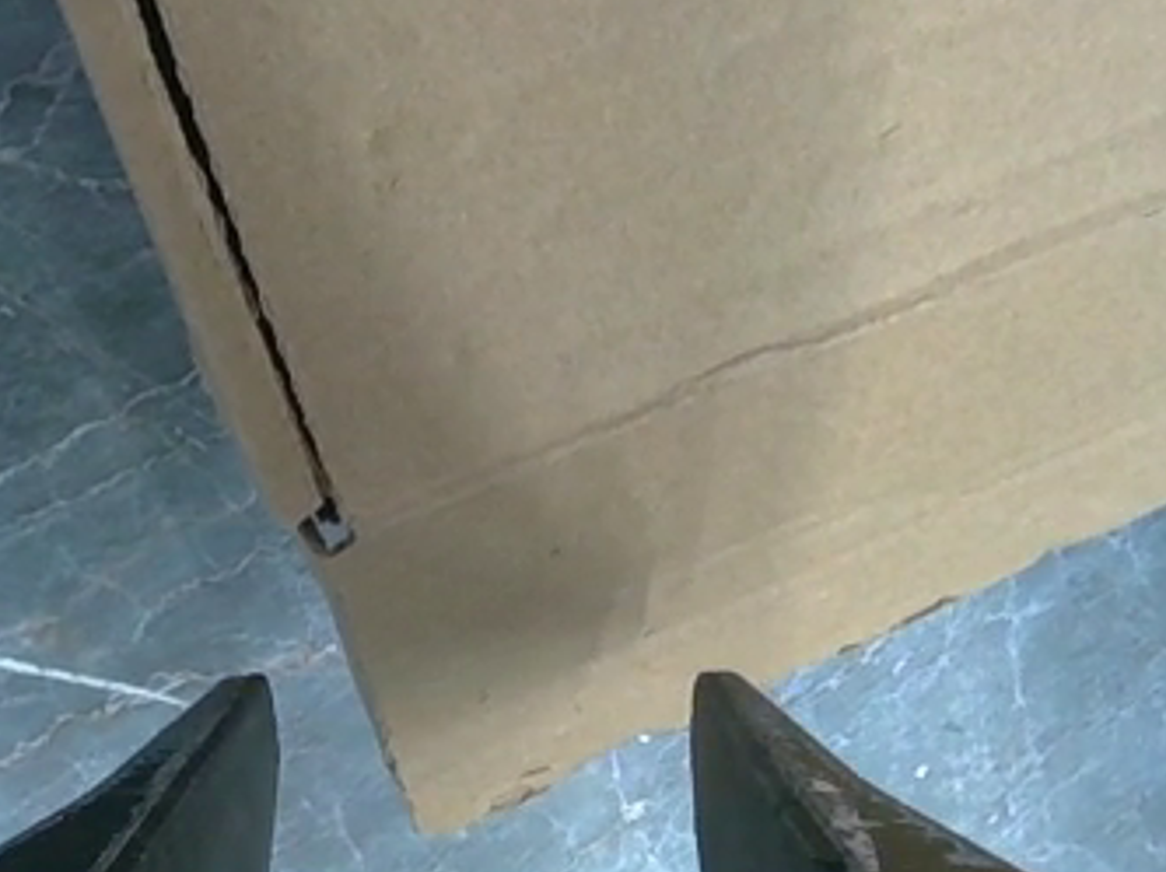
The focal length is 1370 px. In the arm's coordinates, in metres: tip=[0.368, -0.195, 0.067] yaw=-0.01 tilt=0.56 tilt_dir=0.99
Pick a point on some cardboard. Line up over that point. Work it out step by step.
Cardboard: at (758, 155)
Going straight down, the gripper lands at: (465, 699)
Gap right in the picture ≈ 0.022 m
Gap up in the picture ≈ 0.059 m
Picture right, in the arm's axes = (cos(yaw), sin(yaw)) = (cos(-0.01), sin(-0.01)) = (1.000, -0.010)
Picture up, in the arm's axes = (-sin(yaw), cos(yaw)) = (0.010, 1.000)
Move = gap right × picture right + gap up × picture up = 0.022 × (1.000, -0.010) + 0.059 × (0.010, 1.000) = (0.023, 0.059) m
Target = tip + move = (0.368, -0.195) + (0.023, 0.059) = (0.391, -0.136) m
Length of the move = √(0.023² + 0.059²) = 0.063 m
Lined up already (within 0.02 m)? 0.063 ≥ 0.02, so no
